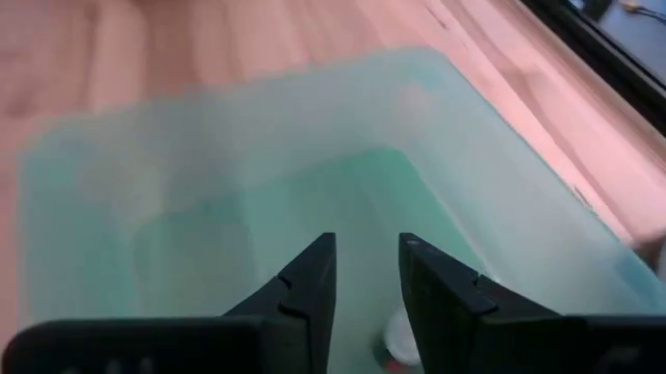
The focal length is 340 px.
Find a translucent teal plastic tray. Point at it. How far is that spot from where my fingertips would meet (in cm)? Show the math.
Where the fingertips would meet: pixel (371, 246), depth ≈ 10.9 cm
Translucent teal plastic tray: pixel (183, 188), depth ≈ 19.2 cm
Ahead = object depth - fingertip depth = 19.2 - 10.9 = 8.3 cm
Right of the fingertips ≈ -9.9 cm
Down from the fingertips ≈ -1.9 cm
Distance = sqrt(ahead^2 + right^2 + down^2) = sqrt(8.3^2 + (-9.9)^2 + (-1.9)^2) = 13.1 cm
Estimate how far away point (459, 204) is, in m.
0.207
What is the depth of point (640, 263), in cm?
19.7
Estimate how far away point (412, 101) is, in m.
0.254
